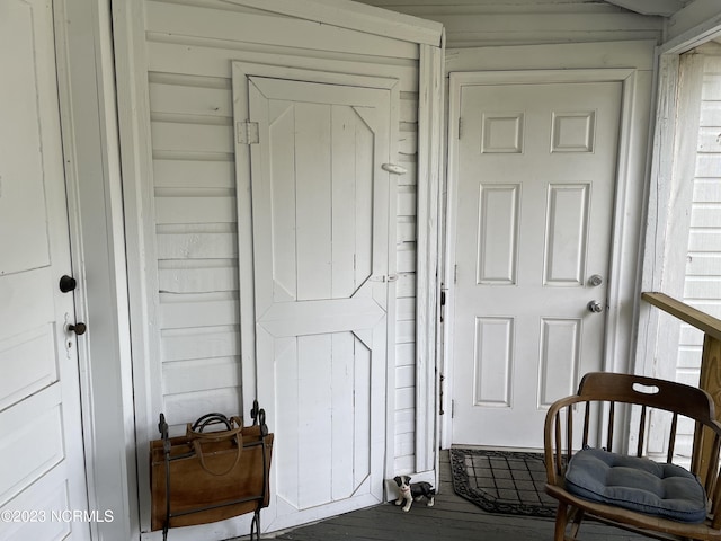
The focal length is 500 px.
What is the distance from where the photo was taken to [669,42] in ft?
7.70

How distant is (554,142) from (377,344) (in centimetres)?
141

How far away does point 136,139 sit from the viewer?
1771 millimetres

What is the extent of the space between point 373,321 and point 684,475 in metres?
1.24

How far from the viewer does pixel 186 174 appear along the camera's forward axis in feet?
6.09

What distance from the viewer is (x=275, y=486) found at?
6.93 ft

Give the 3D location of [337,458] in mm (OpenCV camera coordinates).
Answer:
(-103, 839, 2225)

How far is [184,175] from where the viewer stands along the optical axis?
1855mm

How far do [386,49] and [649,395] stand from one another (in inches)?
66.7

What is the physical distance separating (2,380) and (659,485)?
1995mm

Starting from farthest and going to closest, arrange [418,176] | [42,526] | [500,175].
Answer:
[500,175]
[418,176]
[42,526]

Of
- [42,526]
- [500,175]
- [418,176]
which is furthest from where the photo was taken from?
[500,175]

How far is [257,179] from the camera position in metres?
1.94

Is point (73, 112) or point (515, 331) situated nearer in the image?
point (73, 112)

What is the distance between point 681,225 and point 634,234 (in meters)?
0.21

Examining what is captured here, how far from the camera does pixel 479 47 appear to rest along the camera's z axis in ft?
8.30

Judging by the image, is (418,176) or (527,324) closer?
(418,176)

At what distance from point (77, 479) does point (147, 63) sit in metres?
1.49

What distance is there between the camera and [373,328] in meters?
2.22

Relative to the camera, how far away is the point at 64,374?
1688mm

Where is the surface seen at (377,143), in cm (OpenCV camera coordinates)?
(7, -54, 213)

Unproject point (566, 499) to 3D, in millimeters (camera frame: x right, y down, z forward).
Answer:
(620, 691, 1500)

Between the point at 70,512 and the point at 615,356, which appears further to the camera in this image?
the point at 615,356
